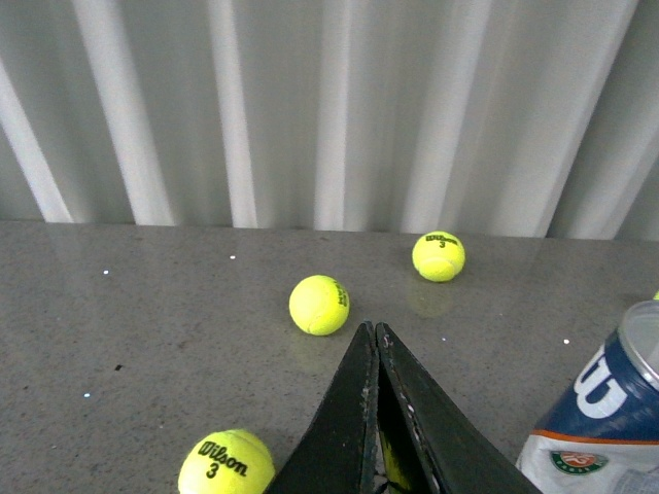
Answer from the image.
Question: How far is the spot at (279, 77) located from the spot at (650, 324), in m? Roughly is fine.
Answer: roughly 0.49 meters

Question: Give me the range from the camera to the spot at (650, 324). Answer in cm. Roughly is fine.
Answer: 21 centimeters, roughly.

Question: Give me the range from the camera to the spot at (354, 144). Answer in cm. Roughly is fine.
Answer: The spot at (354, 144) sits about 59 centimeters away.

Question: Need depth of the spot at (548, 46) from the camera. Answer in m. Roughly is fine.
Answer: About 0.53 meters from the camera.

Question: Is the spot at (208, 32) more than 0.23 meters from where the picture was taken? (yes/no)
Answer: yes

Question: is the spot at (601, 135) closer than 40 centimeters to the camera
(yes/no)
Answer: no

